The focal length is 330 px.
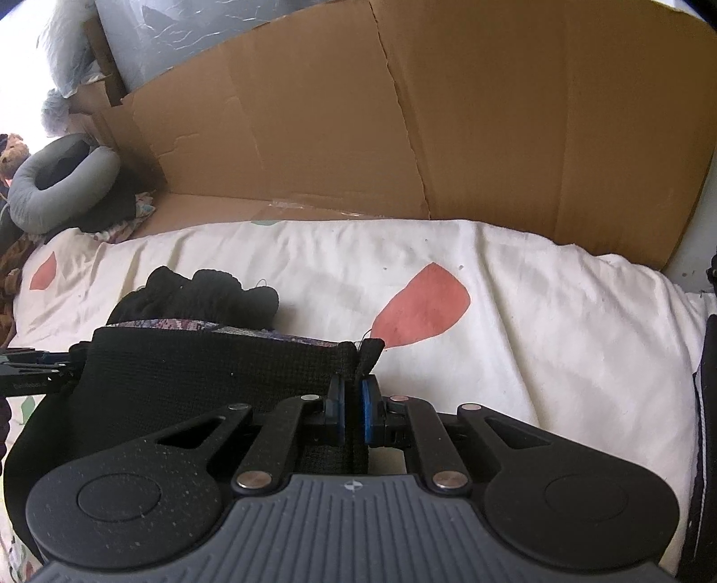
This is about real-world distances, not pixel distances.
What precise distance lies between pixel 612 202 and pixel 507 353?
0.478ft

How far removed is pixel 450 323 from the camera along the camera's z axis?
0.211m

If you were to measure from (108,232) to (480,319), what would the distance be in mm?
585

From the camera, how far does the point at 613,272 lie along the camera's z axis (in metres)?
0.183

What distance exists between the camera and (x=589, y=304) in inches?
7.00

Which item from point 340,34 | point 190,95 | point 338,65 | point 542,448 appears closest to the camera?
point 542,448

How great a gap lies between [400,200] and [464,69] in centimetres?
15.3

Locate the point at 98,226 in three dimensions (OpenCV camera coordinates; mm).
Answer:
(-452, -138, 449)

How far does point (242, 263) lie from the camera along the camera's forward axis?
1.017 feet

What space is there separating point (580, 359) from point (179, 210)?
1.907 ft

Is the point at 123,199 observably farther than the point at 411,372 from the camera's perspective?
Yes

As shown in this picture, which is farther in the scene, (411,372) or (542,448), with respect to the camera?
(411,372)

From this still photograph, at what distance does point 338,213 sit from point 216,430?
0.312 meters

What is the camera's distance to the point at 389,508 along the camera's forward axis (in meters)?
0.050

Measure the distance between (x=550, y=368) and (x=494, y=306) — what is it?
0.182ft

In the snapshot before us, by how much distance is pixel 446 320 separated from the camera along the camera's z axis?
0.700 ft

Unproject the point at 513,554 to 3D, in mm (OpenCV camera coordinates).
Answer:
(25, 39, 36)

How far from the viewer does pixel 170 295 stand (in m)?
0.243

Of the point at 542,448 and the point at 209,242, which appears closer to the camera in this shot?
the point at 542,448

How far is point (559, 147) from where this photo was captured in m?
0.179

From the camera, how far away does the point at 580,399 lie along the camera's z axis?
0.153 meters

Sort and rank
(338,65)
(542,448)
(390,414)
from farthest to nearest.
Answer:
1. (338,65)
2. (390,414)
3. (542,448)

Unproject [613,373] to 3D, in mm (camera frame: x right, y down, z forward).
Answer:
(155, 41, 151)
